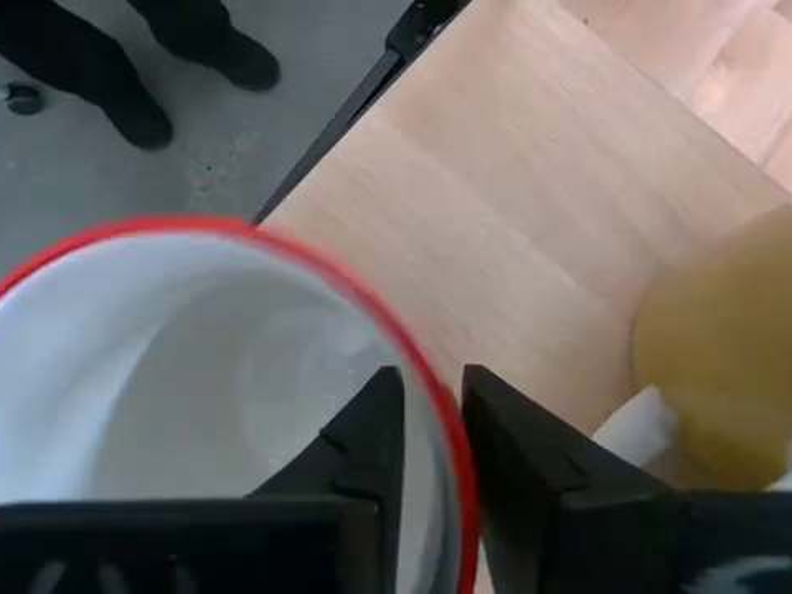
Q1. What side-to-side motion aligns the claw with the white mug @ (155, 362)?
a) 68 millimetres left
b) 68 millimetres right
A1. a

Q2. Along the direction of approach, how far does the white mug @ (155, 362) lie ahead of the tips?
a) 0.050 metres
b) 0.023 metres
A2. b

